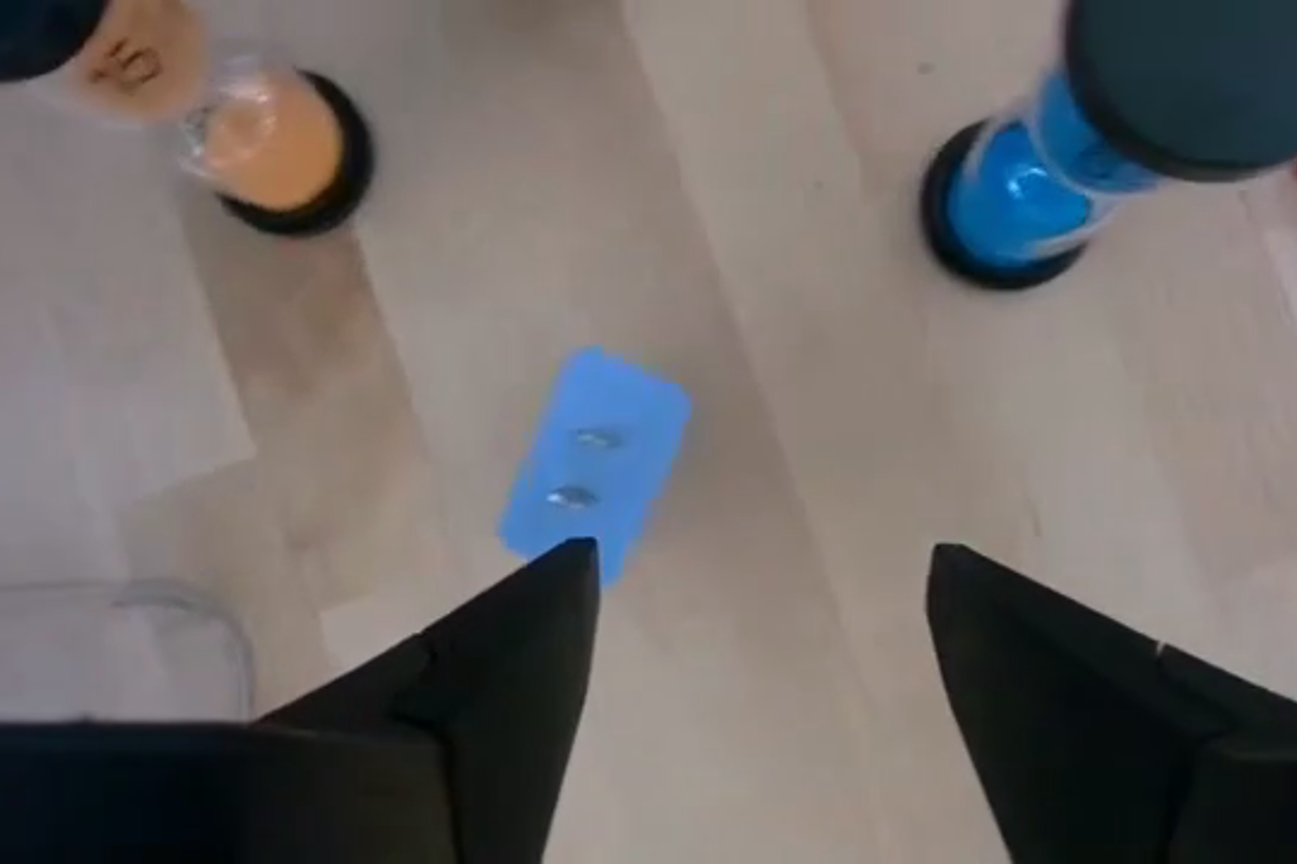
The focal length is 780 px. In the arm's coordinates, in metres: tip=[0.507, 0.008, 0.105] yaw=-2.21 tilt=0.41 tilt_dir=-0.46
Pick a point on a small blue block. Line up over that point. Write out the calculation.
Small blue block: pixel (588, 489)
Going straight down, the gripper lands at: (755, 529)
Error right in the image ≈ -0.034 m
Error up in the image ≈ 0.011 m
Image right, in the arm's axes = (cos(yaw), sin(yaw)) = (cos(-2.21), sin(-2.21)) = (-0.597, -0.803)
Image up, in the arm's axes = (-sin(yaw), cos(yaw)) = (0.803, -0.597)
Move = error right · image right + error up · image up = -0.034 · (-0.597, -0.803) + 0.011 · (0.803, -0.597) = (0.029, 0.021) m
New position = tip + move = (0.507, 0.008) + (0.029, 0.021) = (0.536, 0.029) m
Distance to move = √(0.029² + 0.021²) = 0.036 m
Lined up before the move (within 0.02 m)? 0.036 ≥ 0.02, so no
